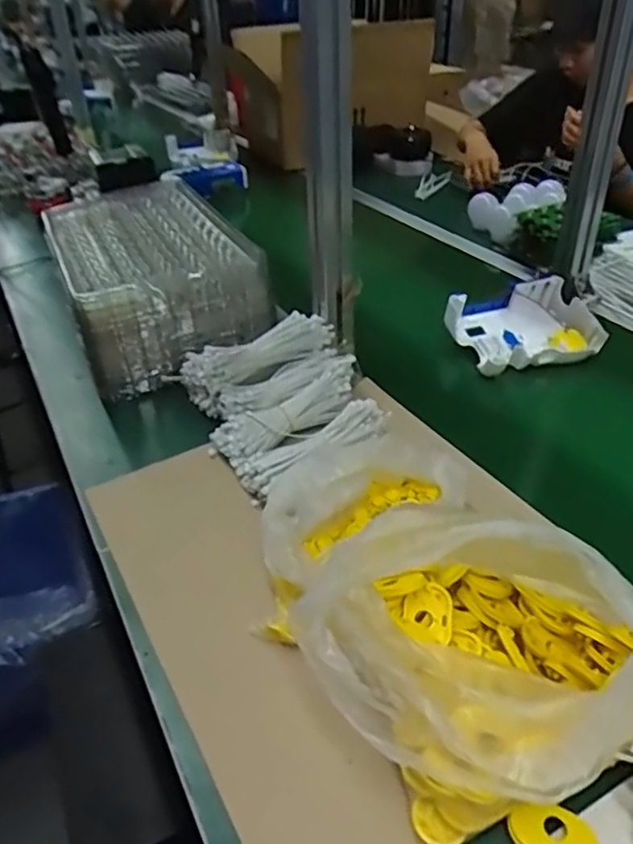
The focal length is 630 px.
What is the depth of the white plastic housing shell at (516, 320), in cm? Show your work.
Edges: (454, 341), (593, 314)
Real span ~ 20.4 cm
Apparent span = sqrt((593 - 454)**2 + (341 - 314)**2) = 142 px
Distance from the camera = focal length * real span / apparent span = 630 * 20.4 / 142 = 90.5 cm
